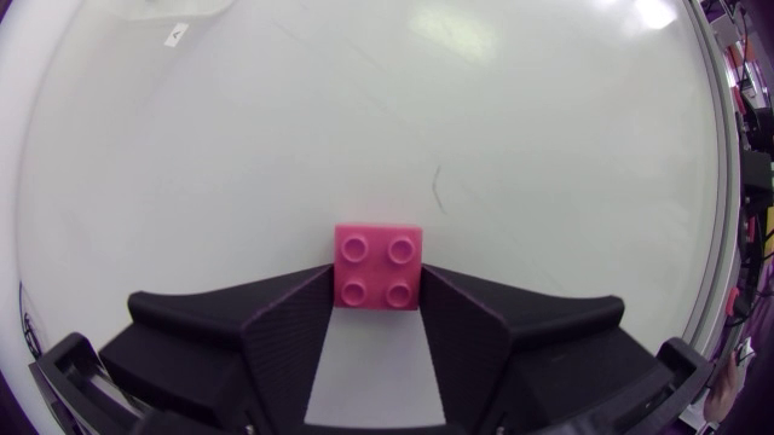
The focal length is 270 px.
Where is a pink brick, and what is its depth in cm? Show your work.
Location: (377, 264)
Edge pixels: (334, 265), (420, 268)
Span in the image = √((420 − 334)² + (268 − 265)²) = 86 px
Real span ≈ 3.1 cm
Distance = focal length × real span / span in the image = 270 × 3.1 / 86 = 9.7 cm
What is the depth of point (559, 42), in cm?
11.6
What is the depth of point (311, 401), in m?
0.11
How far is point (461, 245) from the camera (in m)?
0.11
